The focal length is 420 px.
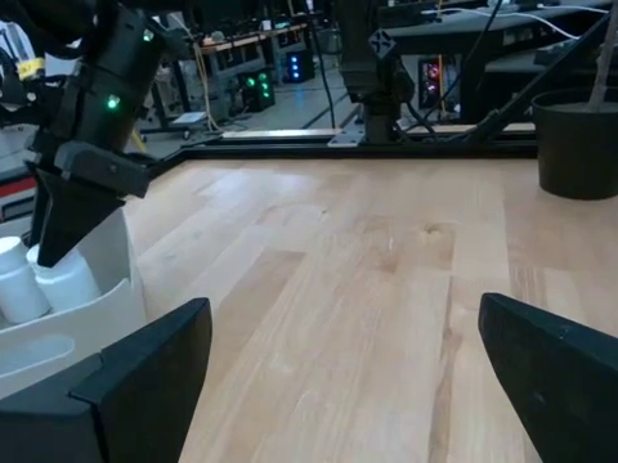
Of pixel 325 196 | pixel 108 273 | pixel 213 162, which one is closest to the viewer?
pixel 108 273

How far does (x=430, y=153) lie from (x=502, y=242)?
257 mm

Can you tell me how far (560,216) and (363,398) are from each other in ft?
1.015

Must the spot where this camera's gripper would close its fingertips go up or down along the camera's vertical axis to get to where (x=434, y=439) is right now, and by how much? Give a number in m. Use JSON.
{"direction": "down", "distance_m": 0.097}

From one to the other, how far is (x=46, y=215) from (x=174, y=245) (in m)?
0.186

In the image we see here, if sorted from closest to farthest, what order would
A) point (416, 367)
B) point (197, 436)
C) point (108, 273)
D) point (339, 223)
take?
point (197, 436) < point (416, 367) < point (108, 273) < point (339, 223)

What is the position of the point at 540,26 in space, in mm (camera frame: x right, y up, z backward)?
(505, 449, -914)

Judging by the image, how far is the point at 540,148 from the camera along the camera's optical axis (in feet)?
1.579

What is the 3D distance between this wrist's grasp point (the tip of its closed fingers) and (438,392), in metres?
0.186

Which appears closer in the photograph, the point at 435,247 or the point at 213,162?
the point at 435,247

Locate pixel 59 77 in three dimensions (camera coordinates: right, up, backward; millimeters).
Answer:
(-187, 115, -309)

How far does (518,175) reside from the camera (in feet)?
1.775

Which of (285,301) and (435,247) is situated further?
(435,247)

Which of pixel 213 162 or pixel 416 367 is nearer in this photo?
pixel 416 367

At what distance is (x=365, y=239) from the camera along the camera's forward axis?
0.440m

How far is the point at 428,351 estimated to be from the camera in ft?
0.954

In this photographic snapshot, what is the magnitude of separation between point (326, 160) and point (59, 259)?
17.71 inches

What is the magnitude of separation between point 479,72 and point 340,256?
769mm

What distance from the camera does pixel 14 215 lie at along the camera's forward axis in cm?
307.2

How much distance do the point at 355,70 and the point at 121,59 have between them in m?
0.368

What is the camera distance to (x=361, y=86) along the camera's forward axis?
2.014ft

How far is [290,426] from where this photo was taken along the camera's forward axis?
25.1cm

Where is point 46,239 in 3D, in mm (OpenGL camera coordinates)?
(-198, -6, -311)

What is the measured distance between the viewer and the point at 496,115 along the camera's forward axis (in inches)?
23.10

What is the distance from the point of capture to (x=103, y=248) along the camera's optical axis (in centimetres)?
40.6

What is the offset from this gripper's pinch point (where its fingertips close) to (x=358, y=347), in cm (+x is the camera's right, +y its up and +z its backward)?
(2.7, -6.4, -19.3)

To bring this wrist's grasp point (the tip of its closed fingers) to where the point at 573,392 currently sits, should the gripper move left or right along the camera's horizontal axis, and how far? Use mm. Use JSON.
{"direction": "right", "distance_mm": 39}
